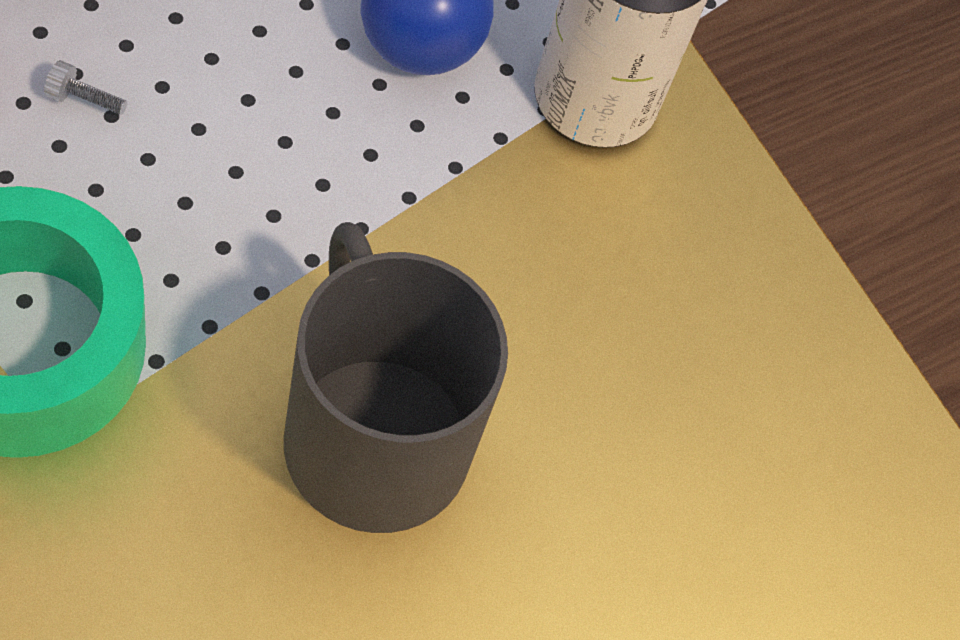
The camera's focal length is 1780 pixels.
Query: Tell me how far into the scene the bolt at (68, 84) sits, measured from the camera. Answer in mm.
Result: 863
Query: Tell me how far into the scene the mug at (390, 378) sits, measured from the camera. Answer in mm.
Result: 827
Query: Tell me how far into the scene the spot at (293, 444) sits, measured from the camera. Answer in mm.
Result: 773
